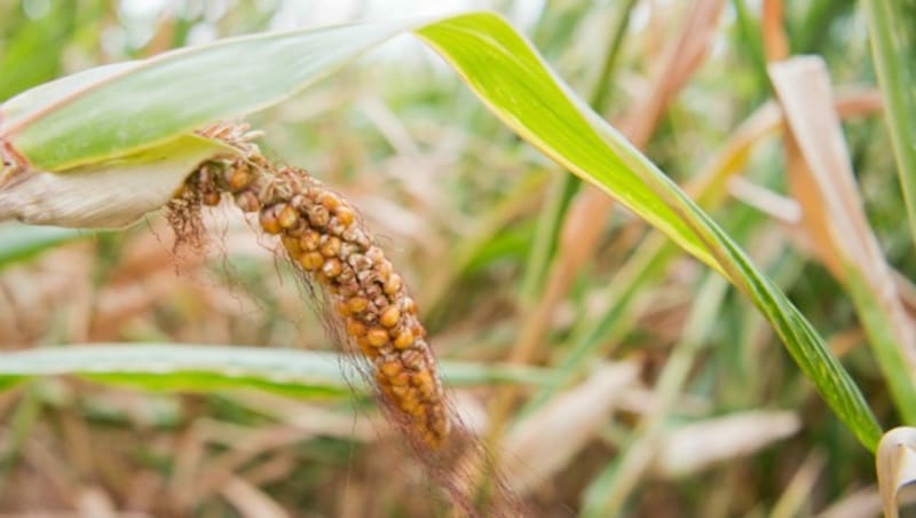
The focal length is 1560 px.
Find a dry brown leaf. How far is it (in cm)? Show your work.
Position in the image: (720, 440)
Opposite edges: (655, 460), (797, 417)
Size in the image = √((797 - 655)² + (460 - 417)²) = 148 px
Physical size ≈ 14.0 cm
Depth = focal length · physical size / size in the image = 1560 · 14.0 / 148 = 147.6 cm
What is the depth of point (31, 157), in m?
0.773
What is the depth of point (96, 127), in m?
0.768
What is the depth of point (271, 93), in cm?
77.9
